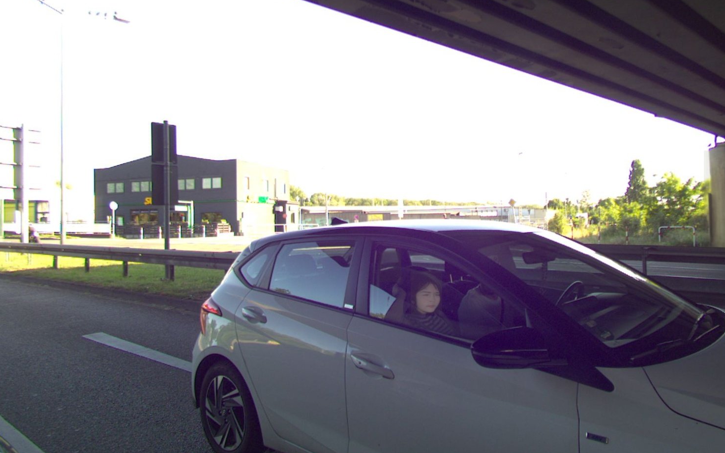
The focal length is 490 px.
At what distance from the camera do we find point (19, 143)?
71.8 ft

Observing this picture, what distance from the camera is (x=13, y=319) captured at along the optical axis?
8.05 m

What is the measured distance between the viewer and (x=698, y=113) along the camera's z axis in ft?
59.6

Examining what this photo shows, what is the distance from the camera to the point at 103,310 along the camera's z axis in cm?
869

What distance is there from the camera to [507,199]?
2999 centimetres

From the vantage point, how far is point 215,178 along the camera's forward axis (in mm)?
49373

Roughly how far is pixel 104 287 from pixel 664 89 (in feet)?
49.4

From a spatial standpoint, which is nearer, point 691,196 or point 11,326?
point 11,326

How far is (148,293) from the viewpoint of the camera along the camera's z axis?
9338 millimetres

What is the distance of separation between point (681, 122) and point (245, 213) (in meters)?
40.0

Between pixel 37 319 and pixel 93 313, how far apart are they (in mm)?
768

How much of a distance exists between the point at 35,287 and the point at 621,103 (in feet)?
55.1

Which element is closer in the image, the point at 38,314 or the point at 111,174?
the point at 38,314

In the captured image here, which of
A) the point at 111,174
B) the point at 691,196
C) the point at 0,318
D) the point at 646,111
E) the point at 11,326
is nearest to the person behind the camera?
the point at 11,326

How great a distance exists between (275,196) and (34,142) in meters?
33.2

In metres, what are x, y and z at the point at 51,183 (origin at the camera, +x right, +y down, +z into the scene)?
(-13.88, -1.89, 22.88)

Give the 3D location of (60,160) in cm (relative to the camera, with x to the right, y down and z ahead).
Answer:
(-1170, -254, 1977)

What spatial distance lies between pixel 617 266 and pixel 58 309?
9.17 metres

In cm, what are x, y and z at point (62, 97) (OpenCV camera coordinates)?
(-1172, -497, 1988)

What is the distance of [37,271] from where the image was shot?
1426cm

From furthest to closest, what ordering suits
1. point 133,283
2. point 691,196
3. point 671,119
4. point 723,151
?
point 691,196 → point 723,151 → point 671,119 → point 133,283

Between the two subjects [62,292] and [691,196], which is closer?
[62,292]

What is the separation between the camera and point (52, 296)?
33.9 ft
